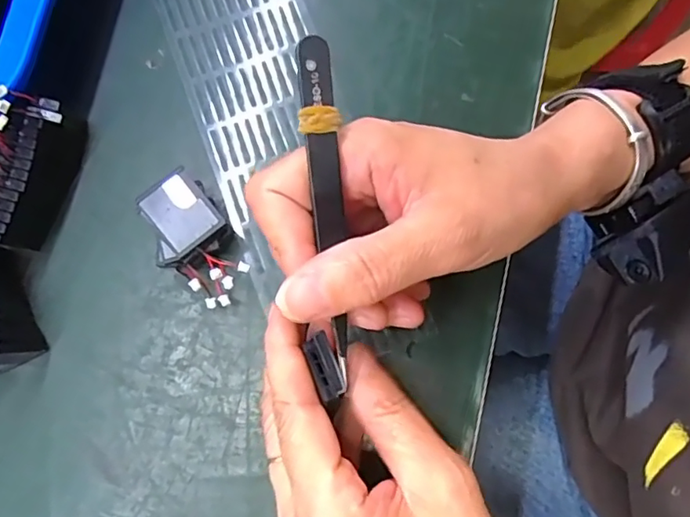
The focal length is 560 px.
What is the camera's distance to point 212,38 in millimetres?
283

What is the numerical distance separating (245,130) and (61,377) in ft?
0.467

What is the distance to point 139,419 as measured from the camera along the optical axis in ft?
0.814

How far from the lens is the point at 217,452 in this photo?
9.71 inches

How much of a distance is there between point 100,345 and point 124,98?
0.120 meters

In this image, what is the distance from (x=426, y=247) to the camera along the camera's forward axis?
0.603ft

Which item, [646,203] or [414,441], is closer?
[414,441]

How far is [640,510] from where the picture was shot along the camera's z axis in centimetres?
28.6

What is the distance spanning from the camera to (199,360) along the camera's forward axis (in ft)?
0.832

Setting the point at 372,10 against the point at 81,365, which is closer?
the point at 81,365

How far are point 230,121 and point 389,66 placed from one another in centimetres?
8.3

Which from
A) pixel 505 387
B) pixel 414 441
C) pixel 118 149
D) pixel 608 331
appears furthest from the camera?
pixel 505 387

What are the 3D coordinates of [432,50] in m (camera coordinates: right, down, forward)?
(0.044, -0.105, 0.281)

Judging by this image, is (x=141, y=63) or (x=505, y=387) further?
(x=505, y=387)

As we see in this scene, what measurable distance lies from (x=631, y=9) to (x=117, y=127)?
774 mm

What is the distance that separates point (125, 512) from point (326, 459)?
11.0 cm

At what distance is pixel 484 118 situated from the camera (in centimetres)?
27.7

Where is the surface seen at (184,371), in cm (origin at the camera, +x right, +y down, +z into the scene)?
(-7.2, 5.1, 25.2)

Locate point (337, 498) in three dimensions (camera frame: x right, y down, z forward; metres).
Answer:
(-0.002, 0.077, 0.180)

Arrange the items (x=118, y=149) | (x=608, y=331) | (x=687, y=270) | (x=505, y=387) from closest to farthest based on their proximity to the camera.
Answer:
(x=118, y=149)
(x=687, y=270)
(x=608, y=331)
(x=505, y=387)

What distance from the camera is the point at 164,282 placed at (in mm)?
260

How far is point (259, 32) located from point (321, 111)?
4.88 inches

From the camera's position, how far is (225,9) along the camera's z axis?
11.24 inches
